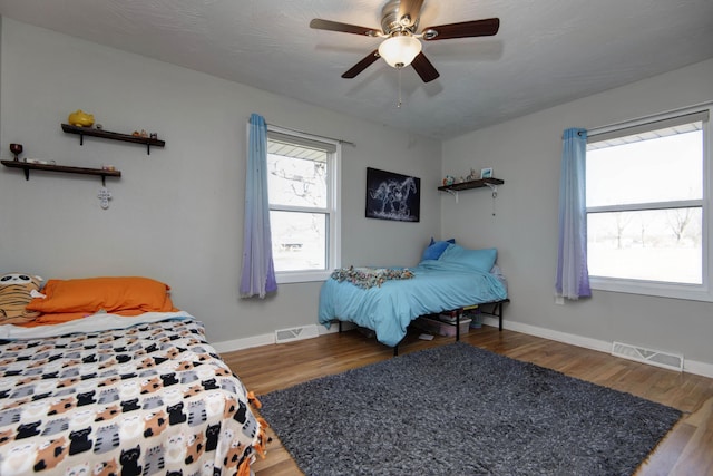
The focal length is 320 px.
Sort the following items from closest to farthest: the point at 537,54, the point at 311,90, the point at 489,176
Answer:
the point at 537,54
the point at 311,90
the point at 489,176

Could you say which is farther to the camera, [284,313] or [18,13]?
[284,313]

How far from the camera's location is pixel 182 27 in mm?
2262

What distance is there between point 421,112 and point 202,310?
3.13 metres

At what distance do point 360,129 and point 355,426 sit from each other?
126 inches

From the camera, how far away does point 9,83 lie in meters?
2.21

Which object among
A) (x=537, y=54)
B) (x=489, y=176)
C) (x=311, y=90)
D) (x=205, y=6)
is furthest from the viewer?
(x=489, y=176)

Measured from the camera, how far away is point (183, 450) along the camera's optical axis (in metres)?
1.10

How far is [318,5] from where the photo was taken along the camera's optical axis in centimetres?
202

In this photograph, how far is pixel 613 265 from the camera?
10.4ft

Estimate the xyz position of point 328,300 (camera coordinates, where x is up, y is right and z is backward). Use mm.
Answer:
(-681, -310, -3453)

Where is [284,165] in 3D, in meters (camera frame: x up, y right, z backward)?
(0.80, -0.79, -3.48)

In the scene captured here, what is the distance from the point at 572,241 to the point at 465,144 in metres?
1.95

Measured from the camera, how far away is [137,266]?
2.62 meters

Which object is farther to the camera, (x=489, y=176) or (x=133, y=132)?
(x=489, y=176)

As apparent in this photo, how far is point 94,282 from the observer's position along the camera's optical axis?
2.23m

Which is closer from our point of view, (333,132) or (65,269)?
(65,269)

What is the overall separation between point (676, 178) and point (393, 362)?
2.97 meters

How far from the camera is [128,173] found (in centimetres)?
259

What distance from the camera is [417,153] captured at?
14.7 feet

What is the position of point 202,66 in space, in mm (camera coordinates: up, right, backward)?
(1518, -1365, -2799)

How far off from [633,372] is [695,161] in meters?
1.87

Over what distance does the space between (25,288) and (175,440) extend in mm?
1796
